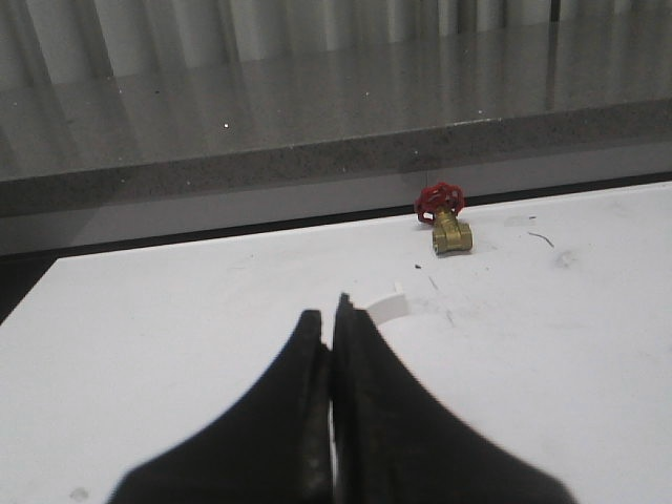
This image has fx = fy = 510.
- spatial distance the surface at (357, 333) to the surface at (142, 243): 0.538 metres
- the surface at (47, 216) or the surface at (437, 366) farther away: The surface at (47, 216)
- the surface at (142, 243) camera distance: 0.593 metres
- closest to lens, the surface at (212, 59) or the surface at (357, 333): The surface at (357, 333)
